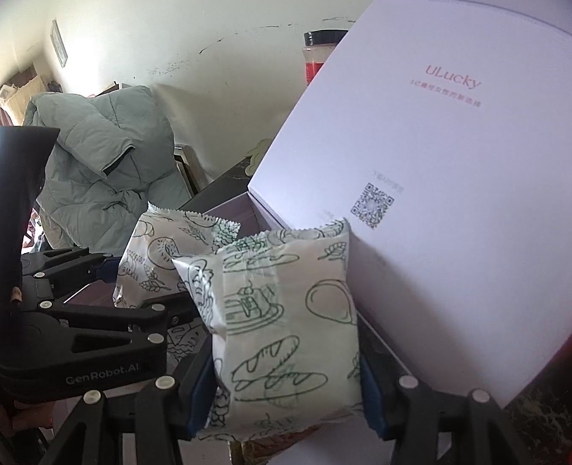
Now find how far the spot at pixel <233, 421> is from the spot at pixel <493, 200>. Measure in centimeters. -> ~13.3cm
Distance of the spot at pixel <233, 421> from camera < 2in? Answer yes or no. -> No
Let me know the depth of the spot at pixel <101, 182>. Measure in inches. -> ~23.2in
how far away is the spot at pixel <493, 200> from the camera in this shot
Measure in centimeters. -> ~8.2cm
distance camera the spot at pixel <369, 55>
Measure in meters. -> ~0.147m
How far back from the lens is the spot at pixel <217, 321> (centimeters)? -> ~8.9cm
